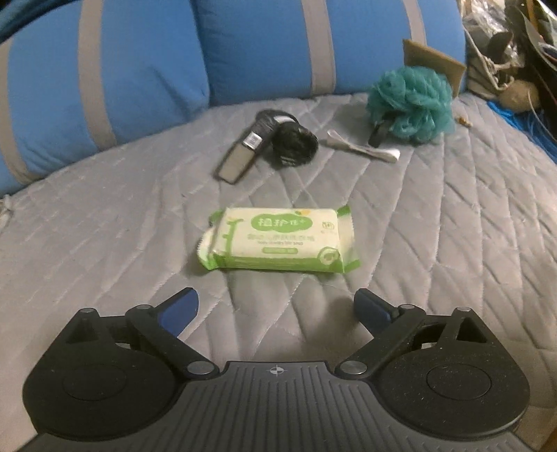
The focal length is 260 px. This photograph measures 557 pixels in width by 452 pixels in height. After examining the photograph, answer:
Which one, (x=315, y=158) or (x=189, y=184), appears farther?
(x=315, y=158)

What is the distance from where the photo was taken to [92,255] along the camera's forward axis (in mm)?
201

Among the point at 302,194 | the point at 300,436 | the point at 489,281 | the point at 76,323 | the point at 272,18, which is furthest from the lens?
the point at 272,18

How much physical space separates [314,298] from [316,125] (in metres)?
0.268

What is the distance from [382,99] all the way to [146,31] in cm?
37.8

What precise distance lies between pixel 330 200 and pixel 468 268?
13.4 centimetres

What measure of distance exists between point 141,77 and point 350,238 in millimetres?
386

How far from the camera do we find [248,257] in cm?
16.6

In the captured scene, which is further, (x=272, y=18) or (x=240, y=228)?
(x=272, y=18)

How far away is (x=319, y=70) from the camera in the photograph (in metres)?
0.378

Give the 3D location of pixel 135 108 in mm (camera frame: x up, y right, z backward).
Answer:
(199, -227, -339)

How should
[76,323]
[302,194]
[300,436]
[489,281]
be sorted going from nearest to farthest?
1. [300,436]
2. [76,323]
3. [489,281]
4. [302,194]

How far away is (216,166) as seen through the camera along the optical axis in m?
0.271

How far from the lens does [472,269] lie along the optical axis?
15.6cm

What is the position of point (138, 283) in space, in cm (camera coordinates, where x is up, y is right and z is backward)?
(-4.0, -10.5, -17.5)

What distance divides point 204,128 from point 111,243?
225 millimetres

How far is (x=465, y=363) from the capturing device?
5.1 cm

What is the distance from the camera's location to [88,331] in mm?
74

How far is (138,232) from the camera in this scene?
0.214 metres

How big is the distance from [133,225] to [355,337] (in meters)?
0.212

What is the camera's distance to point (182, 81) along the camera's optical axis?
34.2 centimetres

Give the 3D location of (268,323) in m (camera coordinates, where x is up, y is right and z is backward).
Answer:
(-0.055, -0.005, -0.149)
